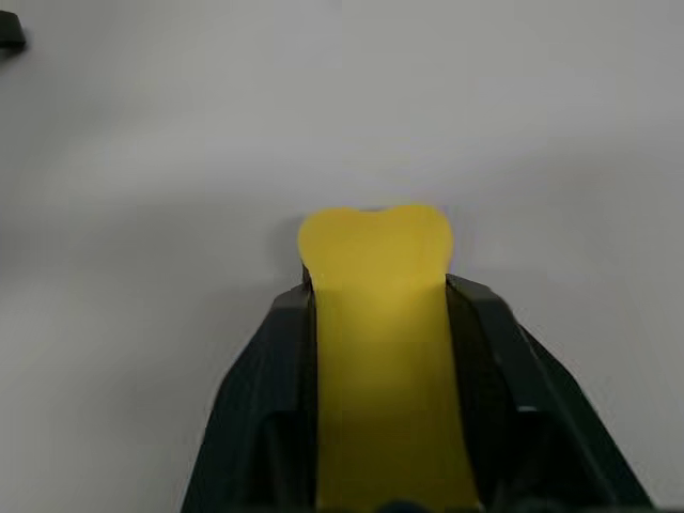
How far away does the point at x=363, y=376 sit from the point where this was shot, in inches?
The camera is 3.2 in from the point at x=363, y=376.
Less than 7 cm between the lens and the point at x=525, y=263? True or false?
False
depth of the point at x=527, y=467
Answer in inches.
Maybe 2.5 in.
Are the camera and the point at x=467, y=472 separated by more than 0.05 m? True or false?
True
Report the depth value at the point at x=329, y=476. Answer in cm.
7.6 cm.
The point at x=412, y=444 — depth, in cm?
Estimated at 7.7 cm.
